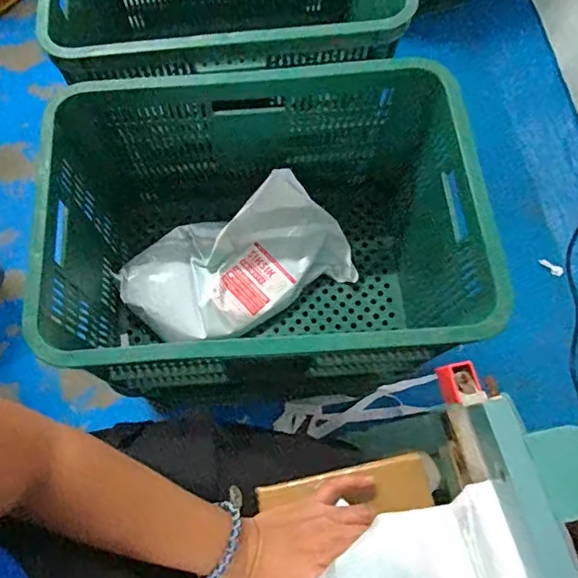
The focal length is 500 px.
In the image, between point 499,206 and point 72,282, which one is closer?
point 72,282

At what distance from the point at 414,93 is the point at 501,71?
2.627 ft

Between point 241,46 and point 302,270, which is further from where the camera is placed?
point 302,270

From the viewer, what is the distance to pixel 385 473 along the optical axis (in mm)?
483

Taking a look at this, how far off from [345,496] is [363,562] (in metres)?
0.120

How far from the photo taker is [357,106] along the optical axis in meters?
0.704

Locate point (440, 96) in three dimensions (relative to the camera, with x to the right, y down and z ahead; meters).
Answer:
(0.189, -0.247, 0.651)

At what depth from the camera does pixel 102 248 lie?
746mm

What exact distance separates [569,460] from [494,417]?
4.8 cm

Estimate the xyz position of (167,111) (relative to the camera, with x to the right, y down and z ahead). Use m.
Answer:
(-0.170, -0.247, 0.673)

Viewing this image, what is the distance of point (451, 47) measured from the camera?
1.363 m

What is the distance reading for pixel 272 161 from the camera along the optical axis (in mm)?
799

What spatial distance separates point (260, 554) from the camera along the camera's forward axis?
430 mm

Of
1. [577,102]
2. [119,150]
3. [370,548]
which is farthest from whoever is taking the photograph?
[577,102]

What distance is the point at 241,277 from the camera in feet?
2.631

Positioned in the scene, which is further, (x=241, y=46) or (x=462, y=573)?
(x=241, y=46)

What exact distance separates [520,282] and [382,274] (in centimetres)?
48.3

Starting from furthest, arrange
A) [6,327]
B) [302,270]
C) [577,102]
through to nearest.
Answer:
[577,102] → [6,327] → [302,270]

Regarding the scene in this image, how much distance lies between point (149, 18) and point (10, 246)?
2.007ft

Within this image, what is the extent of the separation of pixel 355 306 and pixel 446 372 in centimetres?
44.6

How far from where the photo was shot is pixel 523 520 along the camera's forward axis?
0.363m

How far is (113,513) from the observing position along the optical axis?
36.8cm

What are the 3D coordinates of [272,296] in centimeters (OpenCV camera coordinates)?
(-2.9, 1.0, 80.8)
